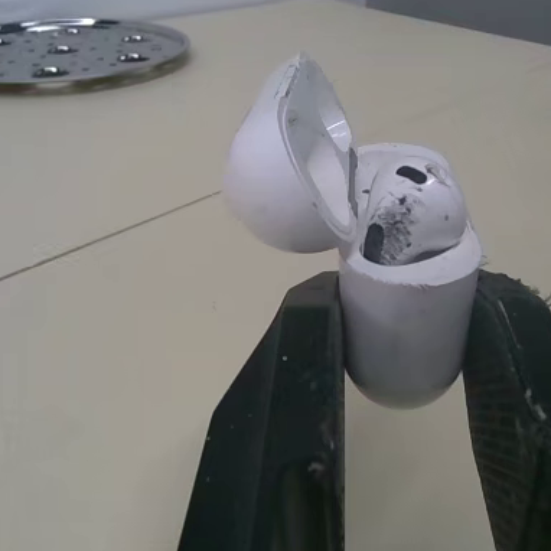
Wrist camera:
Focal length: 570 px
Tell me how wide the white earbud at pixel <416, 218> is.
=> 0.5 in
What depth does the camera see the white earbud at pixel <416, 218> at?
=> 2.9 in
